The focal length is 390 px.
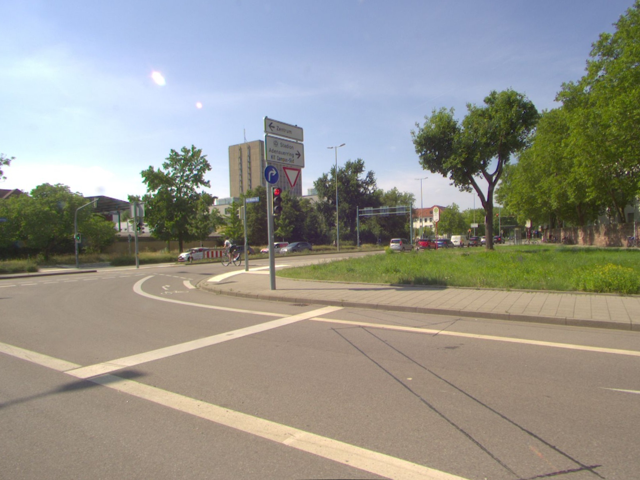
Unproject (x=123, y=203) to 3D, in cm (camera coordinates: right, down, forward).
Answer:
(-3727, -665, 7713)

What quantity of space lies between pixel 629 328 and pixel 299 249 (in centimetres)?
3858

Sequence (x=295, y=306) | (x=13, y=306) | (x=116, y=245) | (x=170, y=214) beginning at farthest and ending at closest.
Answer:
(x=116, y=245), (x=170, y=214), (x=13, y=306), (x=295, y=306)

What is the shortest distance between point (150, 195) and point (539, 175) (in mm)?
49221

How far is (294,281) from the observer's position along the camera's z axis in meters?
14.5

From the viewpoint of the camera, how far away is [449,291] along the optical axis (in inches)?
424

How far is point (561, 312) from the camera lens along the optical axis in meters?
7.76

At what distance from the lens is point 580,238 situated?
47.4 meters

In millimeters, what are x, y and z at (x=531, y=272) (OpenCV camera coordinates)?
(6920, 1003, 12413)

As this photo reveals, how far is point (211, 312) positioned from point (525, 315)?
6976 mm

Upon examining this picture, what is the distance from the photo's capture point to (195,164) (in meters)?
57.3

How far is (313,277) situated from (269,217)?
182 ft

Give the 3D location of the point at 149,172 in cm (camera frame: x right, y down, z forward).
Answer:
(-2207, -848, 5276)

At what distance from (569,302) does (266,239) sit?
73.7m

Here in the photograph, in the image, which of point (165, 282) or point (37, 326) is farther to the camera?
point (165, 282)

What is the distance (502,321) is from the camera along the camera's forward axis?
7.58m

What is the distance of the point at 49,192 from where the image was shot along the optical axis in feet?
138

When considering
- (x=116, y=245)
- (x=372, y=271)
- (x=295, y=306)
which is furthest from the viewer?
(x=116, y=245)

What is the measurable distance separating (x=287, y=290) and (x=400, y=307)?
431 centimetres

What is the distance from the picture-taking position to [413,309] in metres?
8.91

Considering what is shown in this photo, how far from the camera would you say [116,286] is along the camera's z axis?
50.6 ft

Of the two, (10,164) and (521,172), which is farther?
(10,164)

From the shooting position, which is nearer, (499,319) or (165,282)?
(499,319)
